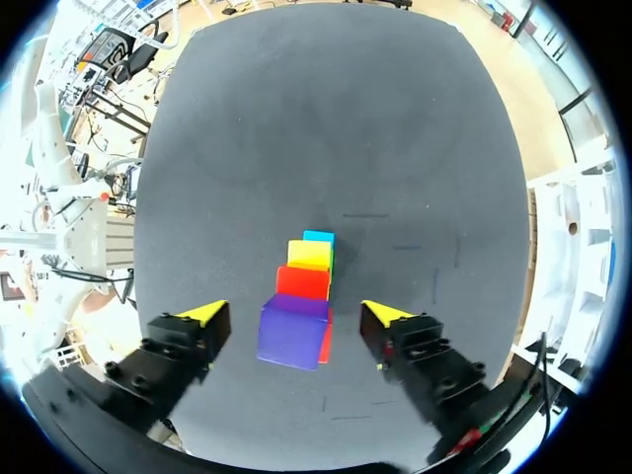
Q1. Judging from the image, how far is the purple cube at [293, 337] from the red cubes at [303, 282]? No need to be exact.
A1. 4 centimeters

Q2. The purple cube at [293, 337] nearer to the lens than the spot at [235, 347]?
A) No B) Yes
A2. B)

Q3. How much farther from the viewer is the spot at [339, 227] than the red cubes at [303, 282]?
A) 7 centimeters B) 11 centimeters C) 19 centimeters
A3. B)

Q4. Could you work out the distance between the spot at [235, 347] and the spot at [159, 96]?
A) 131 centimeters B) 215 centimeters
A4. B)

